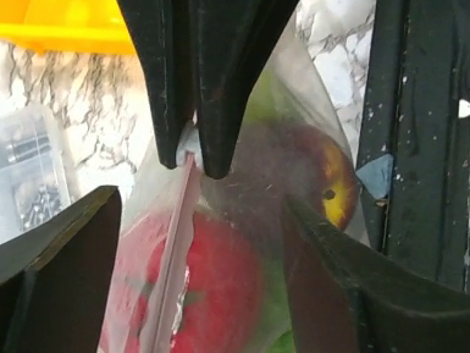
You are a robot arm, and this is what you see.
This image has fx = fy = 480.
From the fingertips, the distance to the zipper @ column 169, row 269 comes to twenty-two millimetres.
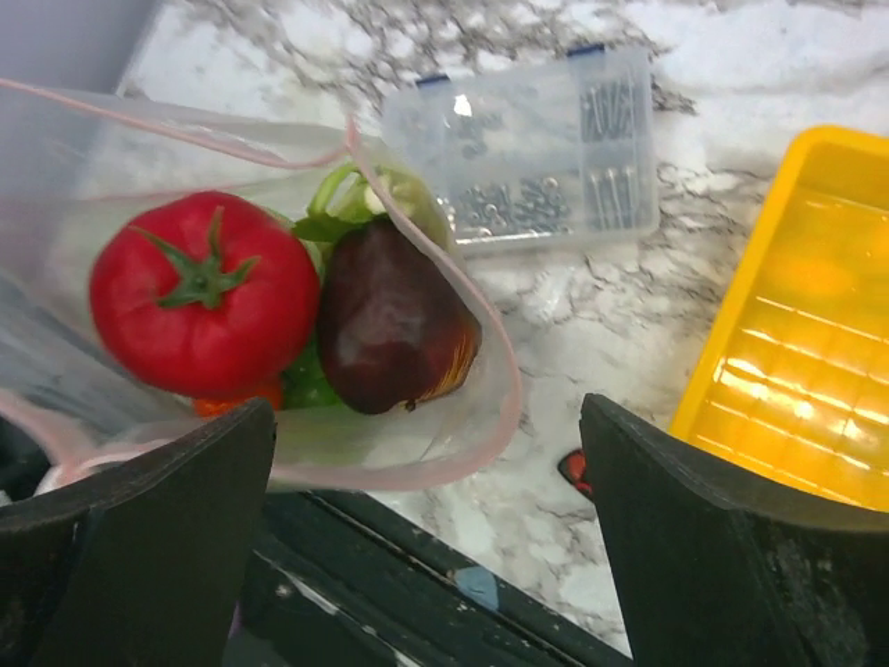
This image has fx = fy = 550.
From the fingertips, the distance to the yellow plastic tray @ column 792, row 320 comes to three hundred twenty-six millimetres.
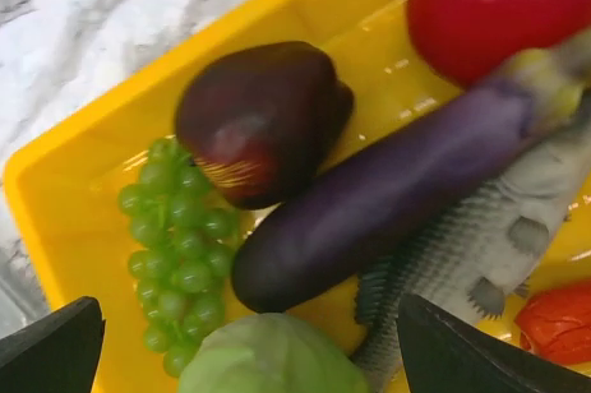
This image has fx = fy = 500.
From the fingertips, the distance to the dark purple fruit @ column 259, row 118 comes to one hundred millimetres.
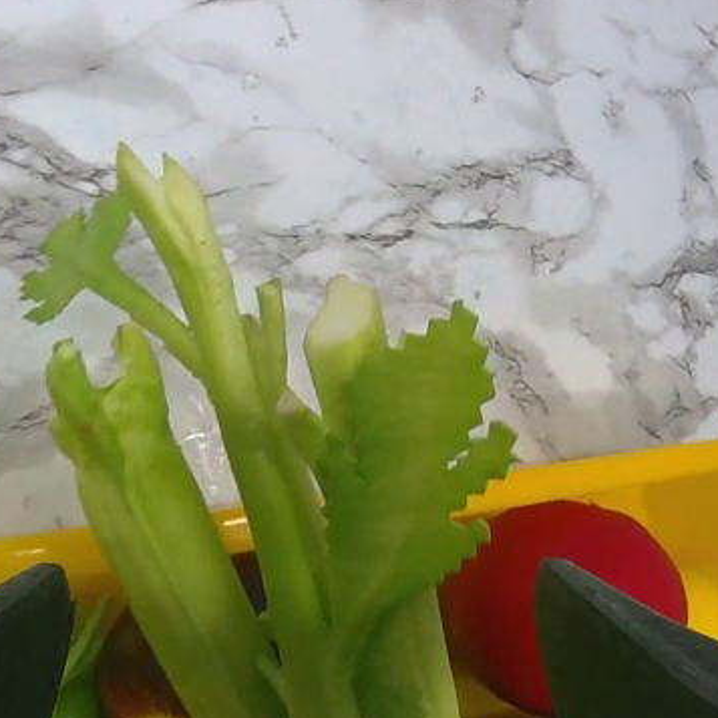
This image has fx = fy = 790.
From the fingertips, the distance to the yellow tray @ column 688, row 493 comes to two hundred thirty-nine millimetres.
